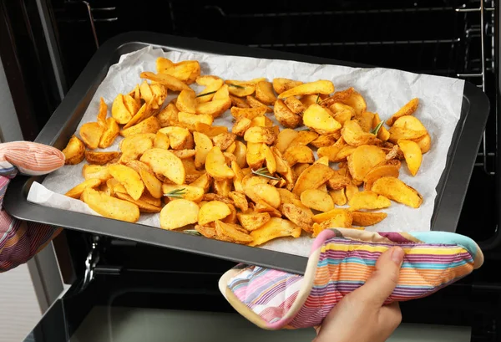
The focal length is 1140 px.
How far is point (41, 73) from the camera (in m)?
1.229
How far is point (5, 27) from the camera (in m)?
1.186
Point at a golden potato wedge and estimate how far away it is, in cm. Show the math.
Location: (309, 89)
Endpoints: (278, 95), (333, 84)
Apparent size = √((333 − 278)² + (95 − 84)²) = 56 px
True size ≈ 5.6 cm
Depth = focal length × true size / apparent size = 1140 × 5.6 / 56 = 114.0 cm
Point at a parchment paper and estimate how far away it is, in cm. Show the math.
Location: (342, 77)
Endpoints: (82, 120), (456, 124)
Apparent size = √((456 − 82)² + (124 − 120)²) = 374 px
True size ≈ 37.5 cm
Depth = focal length × true size / apparent size = 1140 × 37.5 / 374 = 114.3 cm
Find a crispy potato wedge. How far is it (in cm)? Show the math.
Location: (110, 206)
Endpoints: (82, 194), (139, 217)
Apparent size = √((139 − 82)² + (217 − 194)²) = 61 px
True size ≈ 5.6 cm
Depth = focal length × true size / apparent size = 1140 × 5.6 / 61 = 104.7 cm
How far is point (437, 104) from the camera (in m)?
1.127
